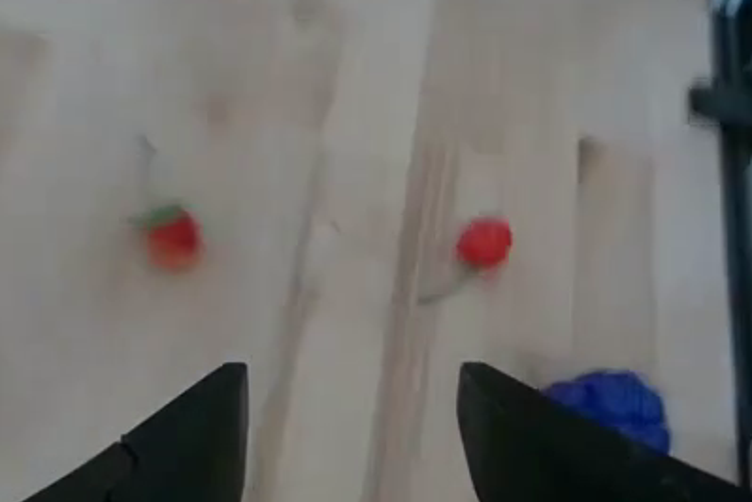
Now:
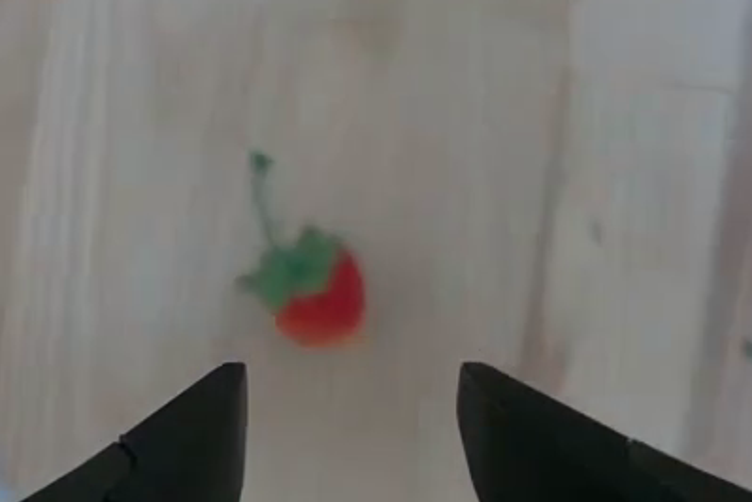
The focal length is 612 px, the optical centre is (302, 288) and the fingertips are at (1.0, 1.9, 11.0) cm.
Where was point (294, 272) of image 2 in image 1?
[156, 215]
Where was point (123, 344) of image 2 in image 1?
[43, 247]
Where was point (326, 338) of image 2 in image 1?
[174, 260]
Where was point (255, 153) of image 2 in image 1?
[143, 137]
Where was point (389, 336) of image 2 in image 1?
[211, 268]
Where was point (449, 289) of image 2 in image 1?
[249, 248]
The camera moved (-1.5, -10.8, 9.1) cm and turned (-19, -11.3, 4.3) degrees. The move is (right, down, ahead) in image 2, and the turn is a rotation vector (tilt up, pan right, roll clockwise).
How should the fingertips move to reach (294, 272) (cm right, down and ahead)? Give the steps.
In image 1: (156, 215)
Lens distortion: small
Corrected for the turn = (156, 215) rotated by (19, 11.3, -4.3) degrees = (259, 5)
Shift in y = 5 − 272 = -267 px
Pixels from centre = 5 − 288 = -283 px
Depth = (focal length × move down − pixels from centre × move ahead) / shift = (612 × (-10.8) − (-283) × 9.1) / (-267) = (-6609.6 − (-2575.3)) / (-267) = -4034.3 / (-267) = 15.1 cm
Right of the camera = (x − centre x) × depth / focal length = (294 − 302) × 15.1 / 612 = -0.2 cm
Down from the camera = (y − centre y) × depth / focal length = (272 − 288) × 15.1 / 612 = -0.4 cm
From the fingertips = (right, down, depth) − fingertips = (-0.2, -0.4, 15.1) − (1.0, 1.9, 11.0) = (-1.2, -2.3, 4.1) cm
Would closing now pinch that exact spot? no
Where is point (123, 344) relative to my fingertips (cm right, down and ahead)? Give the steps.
In image 1: (43, 247)
Lens distortion: small
Corrected for the turn = (43, 247) rotated by (19, 11.3, -4.3) degrees = (153, 56)
Shift in y = 56 − 344 = -288 px
Pixels from centre = 56 − 288 = -232 px
Depth = (focal length × move down − pixels from centre × move ahead) / shift = (612 × (-10.8) − (-232) × 9.1) / (-288) = (-6609.6 − (-2111.2)) / (-288) = -4498.4 / (-288) = 15.6 cm
Right of the camera = (x − centre x) × depth / focal length = (123 − 302) × 15.6 / 612 = -4.6 cm
Down from the camera = (y − centre y) × depth / focal length = (344 − 288) × 15.6 / 612 = 1.4 cm
From the fingertips = (right, down, depth) − fingertips = (-4.6, 1.4, 15.6) − (1.0, 1.9, 11.0) = (-5.6, -0.5, 4.6) cm
Would closing now pinch that exact spot? no
